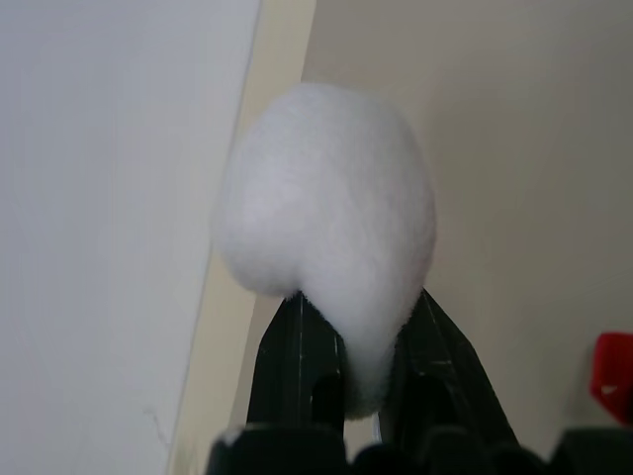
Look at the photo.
Q1. Which one's nearer, the spot at 101,407 or the spot at 296,152?
A1. the spot at 296,152

Q2. If you stretched a string from the spot at 284,317 straight to the spot at 357,358, how long would it be?
A2. 14 mm

Q3. If I'm looking through this camera, how far away is the spot at 427,335?
A3. 63 mm

Q4. Depth reading at the spot at 284,317?
A4. 68 mm

Q5. What's the depth to the spot at 357,358?
A5. 63 mm

Q6. Give the depth of the spot at 355,267 relative to the camera.
A6. 63 mm

